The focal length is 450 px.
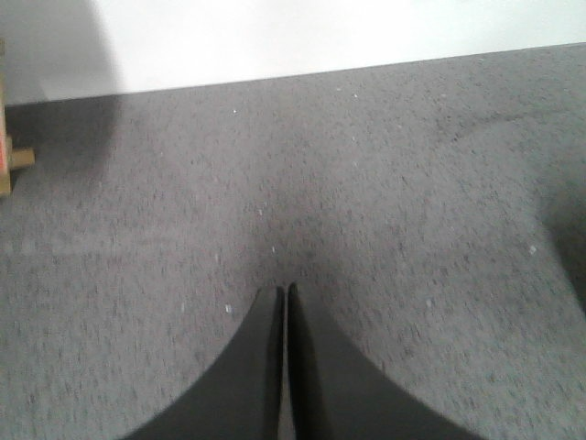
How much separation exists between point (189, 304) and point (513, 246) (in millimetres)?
279

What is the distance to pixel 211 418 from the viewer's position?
0.063 meters

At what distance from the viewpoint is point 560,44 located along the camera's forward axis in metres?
0.526

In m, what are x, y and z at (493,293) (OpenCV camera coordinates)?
(0.167, 0.074, 0.359)

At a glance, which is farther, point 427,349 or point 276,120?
point 276,120

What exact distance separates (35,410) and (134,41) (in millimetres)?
374

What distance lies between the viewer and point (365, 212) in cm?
42.7

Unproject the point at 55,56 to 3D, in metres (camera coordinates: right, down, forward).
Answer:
(-0.258, -0.165, 0.519)

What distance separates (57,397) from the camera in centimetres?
35.0

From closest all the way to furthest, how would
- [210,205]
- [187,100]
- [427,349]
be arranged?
[427,349] → [210,205] → [187,100]

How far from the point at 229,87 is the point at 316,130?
0.443ft

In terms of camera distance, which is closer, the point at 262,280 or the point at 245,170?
the point at 262,280

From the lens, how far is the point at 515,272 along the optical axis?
1.209ft

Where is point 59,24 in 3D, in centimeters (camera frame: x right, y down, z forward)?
(-23.7, -18.9, 48.6)

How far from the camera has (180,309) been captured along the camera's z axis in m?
0.383

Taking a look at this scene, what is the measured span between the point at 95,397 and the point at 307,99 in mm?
376

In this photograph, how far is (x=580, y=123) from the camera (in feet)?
1.545

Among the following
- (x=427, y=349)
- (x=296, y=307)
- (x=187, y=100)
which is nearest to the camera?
(x=296, y=307)

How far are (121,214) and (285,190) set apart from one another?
0.167 m

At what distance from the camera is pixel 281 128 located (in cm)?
52.4

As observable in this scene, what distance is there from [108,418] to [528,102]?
20.19 inches

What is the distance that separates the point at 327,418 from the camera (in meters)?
0.062

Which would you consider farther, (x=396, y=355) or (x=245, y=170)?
(x=245, y=170)
